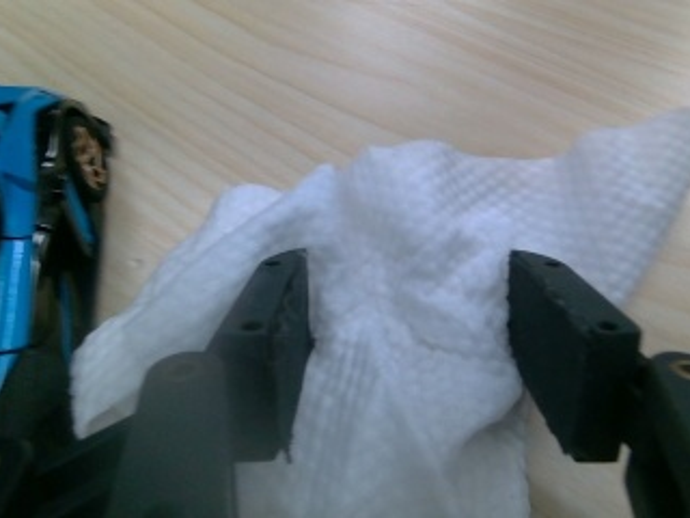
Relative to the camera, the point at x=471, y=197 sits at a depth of 10.4 cm.
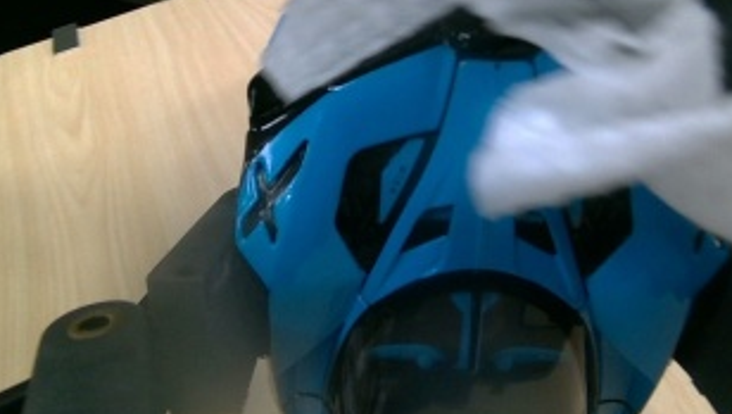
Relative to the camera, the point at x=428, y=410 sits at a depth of 7.2 cm.
